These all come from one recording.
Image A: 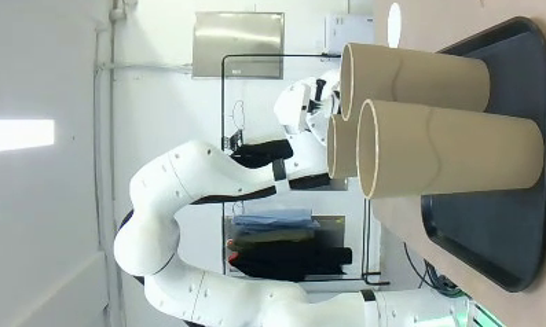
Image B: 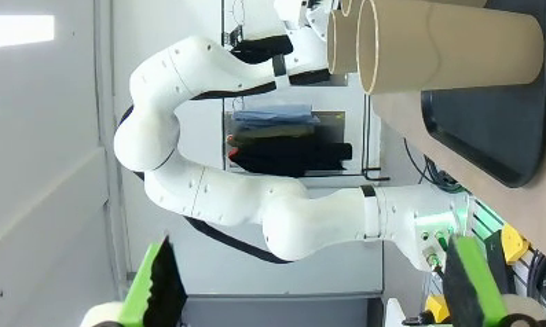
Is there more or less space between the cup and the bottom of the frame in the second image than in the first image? more
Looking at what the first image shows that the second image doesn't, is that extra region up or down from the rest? up
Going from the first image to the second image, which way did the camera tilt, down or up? down
